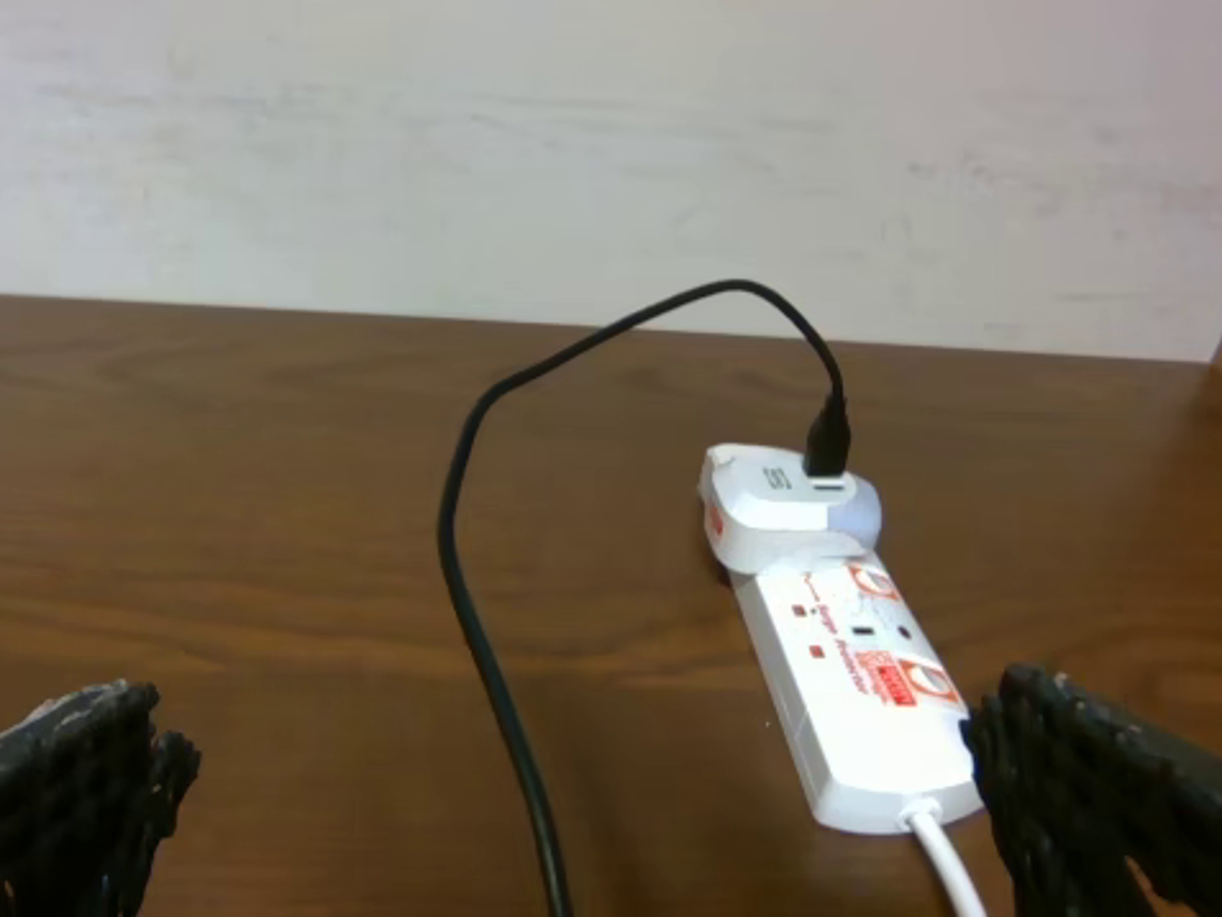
The physical width of the white adapter @ (864, 690) comes out to 6 centimetres.
The longest measurement of the white adapter @ (864, 690) is around 15 centimetres.
The camera's distance to the white adapter @ (864, 690) comes out to 29 centimetres.
